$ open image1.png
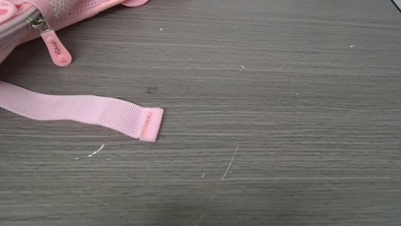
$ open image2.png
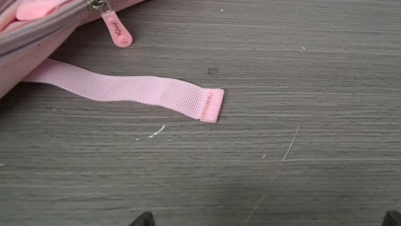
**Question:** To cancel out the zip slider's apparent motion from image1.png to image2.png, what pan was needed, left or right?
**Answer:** Right

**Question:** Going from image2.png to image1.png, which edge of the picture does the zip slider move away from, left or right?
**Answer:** Right

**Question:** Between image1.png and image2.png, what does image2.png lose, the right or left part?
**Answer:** Right

